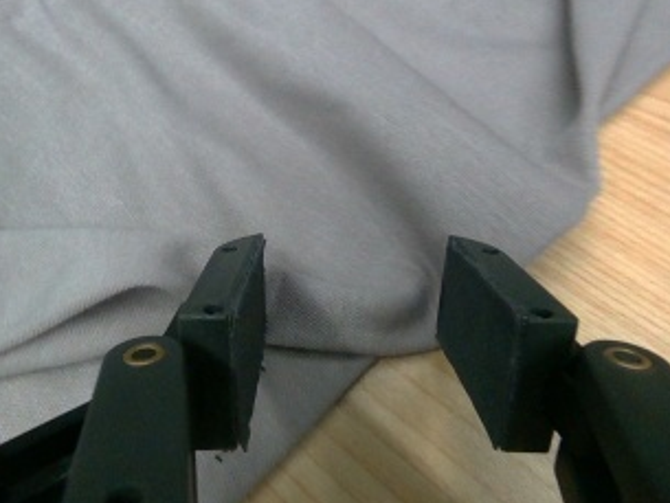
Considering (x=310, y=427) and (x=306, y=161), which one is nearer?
(x=310, y=427)

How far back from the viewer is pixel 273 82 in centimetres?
13.9

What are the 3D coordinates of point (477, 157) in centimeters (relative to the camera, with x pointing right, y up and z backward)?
(3.3, 2.2, -11.4)

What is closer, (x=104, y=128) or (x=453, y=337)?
(x=453, y=337)

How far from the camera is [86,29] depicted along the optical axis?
152mm

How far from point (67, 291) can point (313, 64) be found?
0.093 metres

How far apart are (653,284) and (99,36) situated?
0.176 meters

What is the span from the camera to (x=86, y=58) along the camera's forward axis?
14.5 cm

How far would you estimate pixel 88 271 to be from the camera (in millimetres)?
96

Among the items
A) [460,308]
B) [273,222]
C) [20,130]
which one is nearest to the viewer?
[460,308]

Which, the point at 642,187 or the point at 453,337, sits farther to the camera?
the point at 642,187

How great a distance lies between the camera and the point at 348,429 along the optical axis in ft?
0.345

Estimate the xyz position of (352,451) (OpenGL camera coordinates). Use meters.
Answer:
(0.004, -0.044, -0.105)

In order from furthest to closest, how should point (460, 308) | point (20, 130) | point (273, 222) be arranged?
1. point (20, 130)
2. point (273, 222)
3. point (460, 308)

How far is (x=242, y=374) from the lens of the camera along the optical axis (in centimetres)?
7.3

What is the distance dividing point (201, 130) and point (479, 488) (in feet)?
0.360

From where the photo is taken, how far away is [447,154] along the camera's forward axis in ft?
0.371

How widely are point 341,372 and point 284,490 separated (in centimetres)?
2.5

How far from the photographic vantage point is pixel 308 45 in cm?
14.7

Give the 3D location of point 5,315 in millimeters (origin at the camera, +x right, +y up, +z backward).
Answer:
(-67, -13, -93)

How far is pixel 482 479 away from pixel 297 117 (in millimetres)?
100

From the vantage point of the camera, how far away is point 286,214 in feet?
0.356

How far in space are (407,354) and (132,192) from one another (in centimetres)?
7.4
